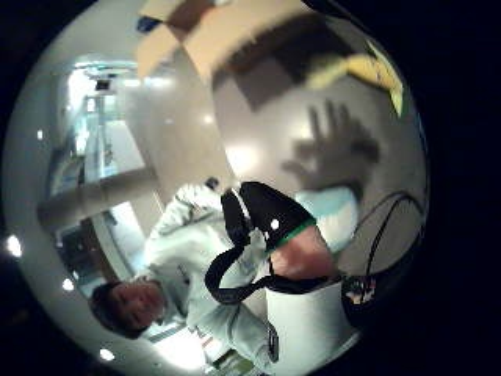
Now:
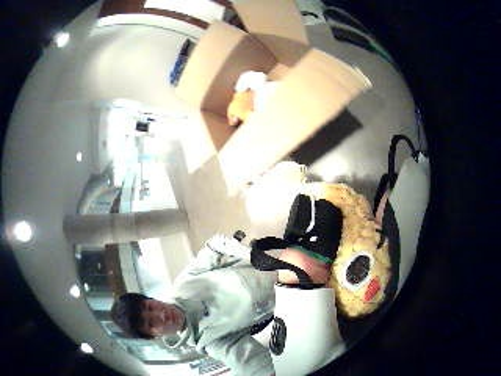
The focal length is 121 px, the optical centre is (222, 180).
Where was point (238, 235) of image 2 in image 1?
[210, 182]
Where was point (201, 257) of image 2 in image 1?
[170, 211]
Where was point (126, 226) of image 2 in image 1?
[94, 196]
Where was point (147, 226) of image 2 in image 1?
[116, 191]
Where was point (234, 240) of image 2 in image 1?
[205, 189]
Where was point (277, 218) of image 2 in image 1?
[268, 150]
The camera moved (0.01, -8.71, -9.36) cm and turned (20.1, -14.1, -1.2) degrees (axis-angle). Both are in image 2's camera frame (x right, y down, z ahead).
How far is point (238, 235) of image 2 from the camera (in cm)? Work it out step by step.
Match in image 1: (210, 182)
Lens distortion: small
With the camera's turn undone = (210, 182) rotated by (-20.1, 14.1, 1.2) degrees = (240, 227)
Parallax in y = 227 - 235 = -8 px, too small to triangulate
Depth by eye ≈ 57.4 cm
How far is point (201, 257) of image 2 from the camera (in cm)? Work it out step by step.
Match in image 1: (170, 211)
Lens distortion: too large to triangulate
Depth by eye ≈ 55.2 cm
